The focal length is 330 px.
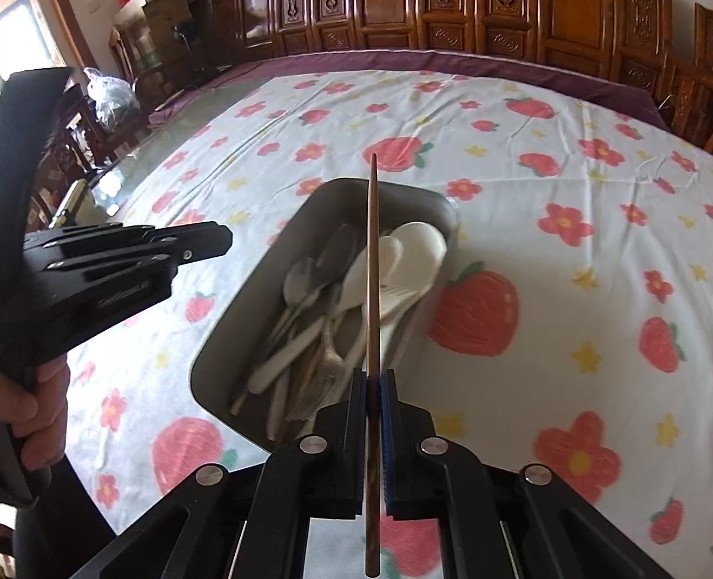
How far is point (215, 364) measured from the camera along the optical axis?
8.23 inches

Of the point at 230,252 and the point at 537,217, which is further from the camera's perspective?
the point at 230,252

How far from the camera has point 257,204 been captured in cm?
36.6

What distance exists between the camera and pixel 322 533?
0.17 metres

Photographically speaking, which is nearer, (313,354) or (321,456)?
(321,456)

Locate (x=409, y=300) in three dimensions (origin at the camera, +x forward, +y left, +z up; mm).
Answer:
(228, -36, -8)

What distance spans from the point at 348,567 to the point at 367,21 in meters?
1.50

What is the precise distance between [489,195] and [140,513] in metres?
0.43

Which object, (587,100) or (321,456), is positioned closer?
(321,456)

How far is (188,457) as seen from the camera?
0.21m

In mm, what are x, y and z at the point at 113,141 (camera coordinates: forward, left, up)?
(1253, 1258, 768)

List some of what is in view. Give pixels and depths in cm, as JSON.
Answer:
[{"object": "metal utensil tray", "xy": [319, 199], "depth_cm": 27.1}, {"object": "wooden chopstick", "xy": [372, 269], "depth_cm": 14.6}]

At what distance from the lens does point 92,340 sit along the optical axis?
305 millimetres

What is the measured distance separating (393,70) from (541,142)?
70.9 cm

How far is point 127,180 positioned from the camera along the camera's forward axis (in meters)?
0.55

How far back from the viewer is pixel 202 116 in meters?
0.64

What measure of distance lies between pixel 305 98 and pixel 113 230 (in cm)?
50.3

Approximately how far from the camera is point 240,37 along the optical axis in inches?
51.25
